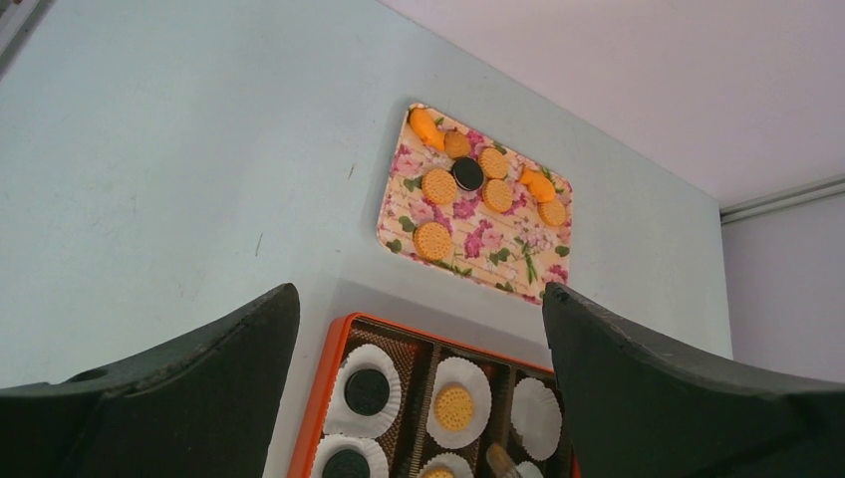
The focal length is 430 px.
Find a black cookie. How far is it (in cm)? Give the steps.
Pixel: (368, 387)
Edges: (366, 369), (366, 415)
Apparent size = 415 - 369 = 46 px
True size ≈ 4.5 cm
Distance from the camera = focal length × true size / apparent size = 430 × 4.5 / 46 = 42.1 cm
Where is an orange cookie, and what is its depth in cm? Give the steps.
Pixel: (438, 181)
Edges: (439, 168), (439, 204)
Apparent size = 204 - 168 = 36 px
True size ≈ 4.8 cm
Distance from the camera = focal length × true size / apparent size = 430 × 4.8 / 36 = 57.3 cm
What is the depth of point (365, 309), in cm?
47.6
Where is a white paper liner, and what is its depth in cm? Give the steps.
Pixel: (458, 372)
Edges: (452, 448), (469, 361)
Apparent size = √((469 - 452)² + (448 - 361)²) = 89 px
True size ≈ 9.6 cm
Distance from the camera = focal length × true size / apparent size = 430 × 9.6 / 89 = 46.4 cm
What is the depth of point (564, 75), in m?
0.66
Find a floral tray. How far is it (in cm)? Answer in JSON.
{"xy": [508, 256], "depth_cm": 58.8}
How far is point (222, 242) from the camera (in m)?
0.42
